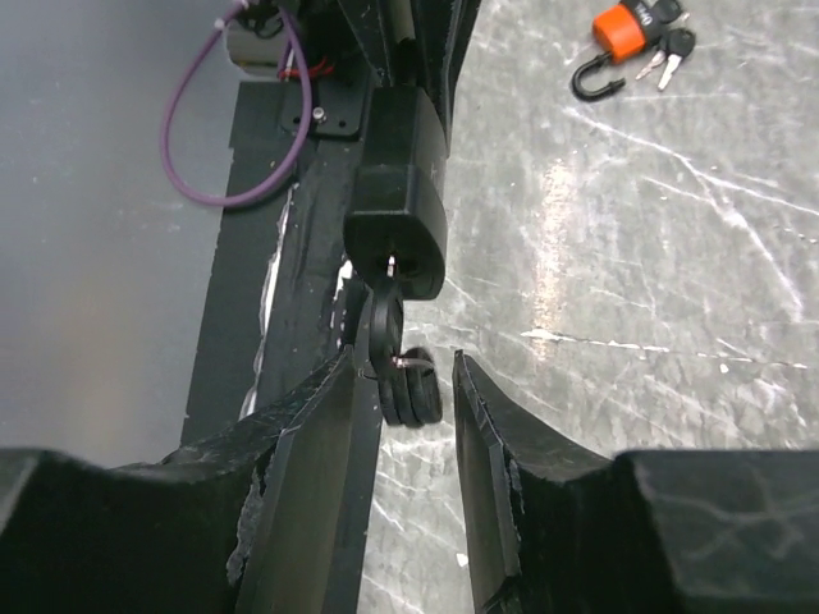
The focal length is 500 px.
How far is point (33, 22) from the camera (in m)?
0.476
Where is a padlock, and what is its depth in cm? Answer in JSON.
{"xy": [397, 218], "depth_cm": 13.2}
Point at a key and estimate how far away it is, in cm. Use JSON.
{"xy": [681, 41], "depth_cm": 42.2}
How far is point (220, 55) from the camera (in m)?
0.455
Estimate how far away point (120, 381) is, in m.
0.403
